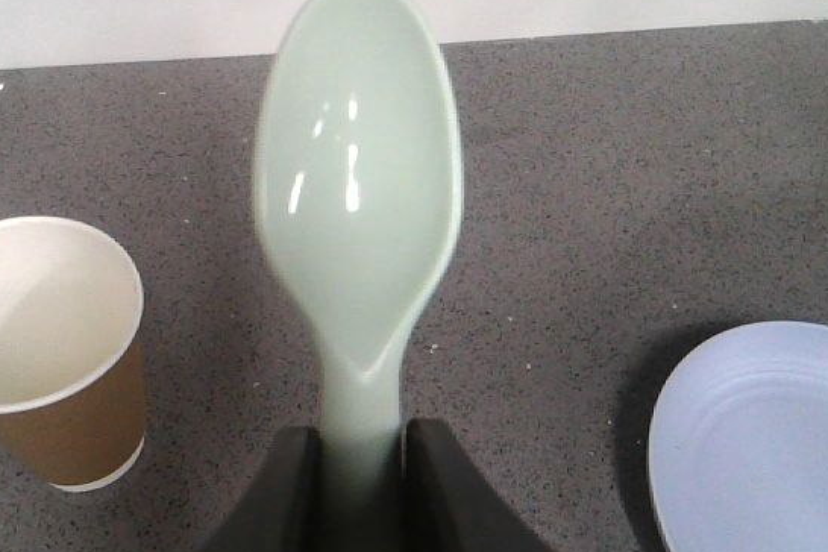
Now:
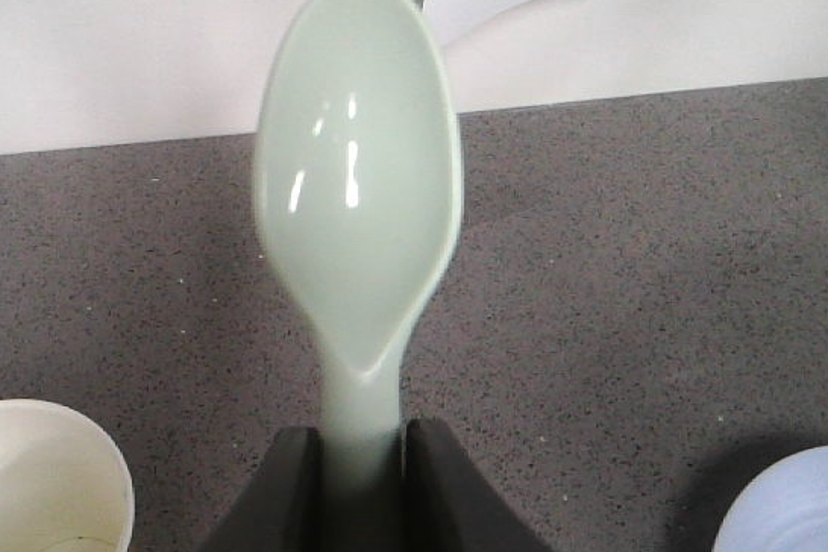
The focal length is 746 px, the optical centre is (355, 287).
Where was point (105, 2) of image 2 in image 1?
out of view
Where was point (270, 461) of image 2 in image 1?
on the gripper
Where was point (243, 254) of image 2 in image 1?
[242, 157]
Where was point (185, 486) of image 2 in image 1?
[187, 345]
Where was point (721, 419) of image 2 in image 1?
[675, 307]
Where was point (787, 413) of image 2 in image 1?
[737, 303]
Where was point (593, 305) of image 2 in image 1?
[563, 210]
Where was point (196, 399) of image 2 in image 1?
[197, 276]
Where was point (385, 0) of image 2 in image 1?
moved
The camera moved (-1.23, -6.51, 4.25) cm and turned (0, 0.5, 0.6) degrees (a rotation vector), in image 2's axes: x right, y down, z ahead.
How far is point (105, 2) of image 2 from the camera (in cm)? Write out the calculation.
In image 1: out of view, so can't triangulate
Depth ~ 42.7 cm
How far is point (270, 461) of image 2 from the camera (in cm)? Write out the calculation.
In image 1: it moves with the camera, so can't triangulate
Depth ~ 10.2 cm
